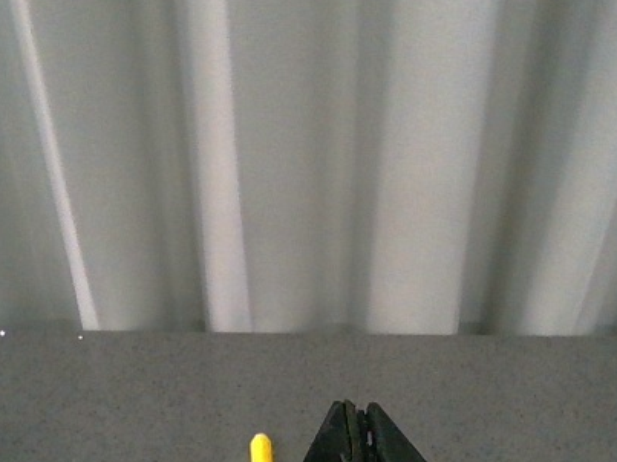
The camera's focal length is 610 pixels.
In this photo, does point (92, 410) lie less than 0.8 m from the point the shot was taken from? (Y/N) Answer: Y.
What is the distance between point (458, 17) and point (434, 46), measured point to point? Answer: About 0.027 m.
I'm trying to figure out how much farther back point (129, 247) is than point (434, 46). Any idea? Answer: About 0.091 m.
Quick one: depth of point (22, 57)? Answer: About 0.488 m.
